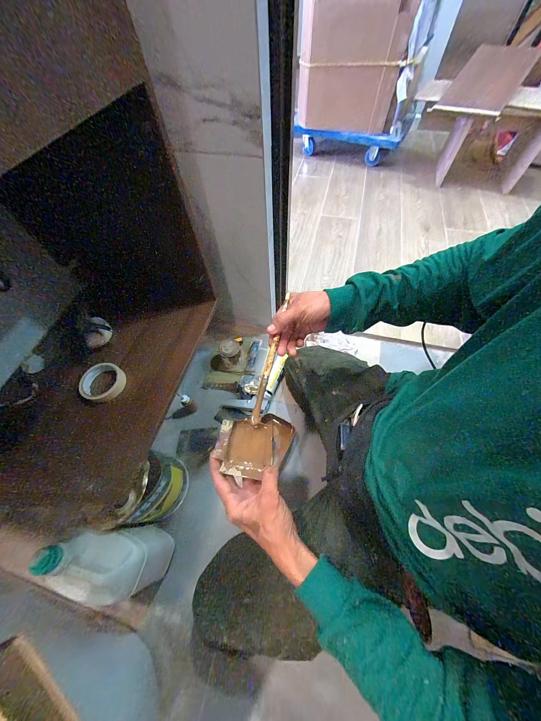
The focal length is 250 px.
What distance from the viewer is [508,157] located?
4.450 feet

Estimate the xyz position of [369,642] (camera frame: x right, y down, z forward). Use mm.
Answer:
(114, 322, 281)

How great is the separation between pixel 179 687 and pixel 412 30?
259.5 cm

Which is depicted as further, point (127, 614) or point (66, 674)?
point (127, 614)

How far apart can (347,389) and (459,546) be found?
0.307 metres

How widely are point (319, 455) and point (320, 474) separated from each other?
0.056 m

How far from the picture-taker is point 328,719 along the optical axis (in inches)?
22.57

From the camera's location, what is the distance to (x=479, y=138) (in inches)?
62.18

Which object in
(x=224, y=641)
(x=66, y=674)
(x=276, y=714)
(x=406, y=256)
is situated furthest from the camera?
(x=406, y=256)

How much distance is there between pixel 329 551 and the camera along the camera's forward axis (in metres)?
0.400

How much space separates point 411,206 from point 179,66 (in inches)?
54.24

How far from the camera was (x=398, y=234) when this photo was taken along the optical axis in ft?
3.889

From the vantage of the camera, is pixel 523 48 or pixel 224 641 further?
pixel 523 48

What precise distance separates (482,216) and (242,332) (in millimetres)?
1445

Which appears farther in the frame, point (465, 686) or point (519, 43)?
point (519, 43)

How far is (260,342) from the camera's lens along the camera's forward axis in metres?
0.937

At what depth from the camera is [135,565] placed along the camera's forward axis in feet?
1.572

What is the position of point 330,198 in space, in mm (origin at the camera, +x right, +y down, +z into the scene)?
(382, -1037, 1575)

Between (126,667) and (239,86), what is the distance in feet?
3.659

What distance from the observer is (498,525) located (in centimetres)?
21.4

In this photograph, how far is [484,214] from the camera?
1308mm

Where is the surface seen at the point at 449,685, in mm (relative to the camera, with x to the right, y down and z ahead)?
(171, 311, 235)

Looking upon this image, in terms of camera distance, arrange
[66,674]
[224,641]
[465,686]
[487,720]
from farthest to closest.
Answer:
[66,674]
[224,641]
[465,686]
[487,720]
